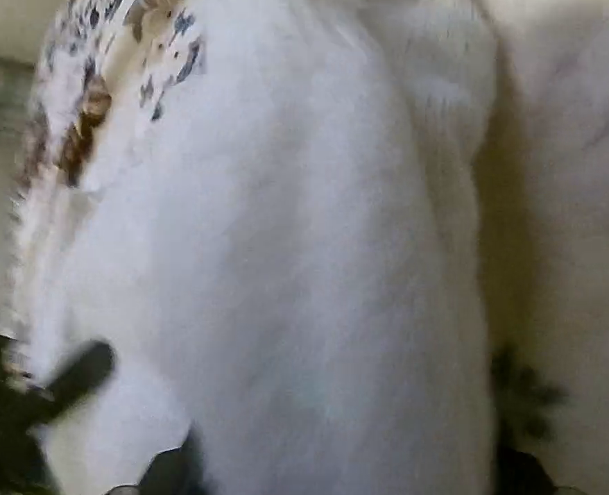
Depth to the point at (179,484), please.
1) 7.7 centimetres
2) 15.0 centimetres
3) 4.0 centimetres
1) 7.7 centimetres
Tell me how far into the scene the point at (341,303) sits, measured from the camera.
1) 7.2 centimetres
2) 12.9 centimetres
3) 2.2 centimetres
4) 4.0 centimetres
1) 7.2 centimetres
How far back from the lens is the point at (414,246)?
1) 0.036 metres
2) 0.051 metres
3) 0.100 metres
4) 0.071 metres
4) 0.071 metres
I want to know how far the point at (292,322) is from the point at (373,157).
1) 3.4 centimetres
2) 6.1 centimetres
1) 3.4 centimetres
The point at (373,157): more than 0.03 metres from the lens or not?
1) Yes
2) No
1) Yes
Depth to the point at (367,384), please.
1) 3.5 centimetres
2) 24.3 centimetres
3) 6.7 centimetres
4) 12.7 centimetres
3) 6.7 centimetres
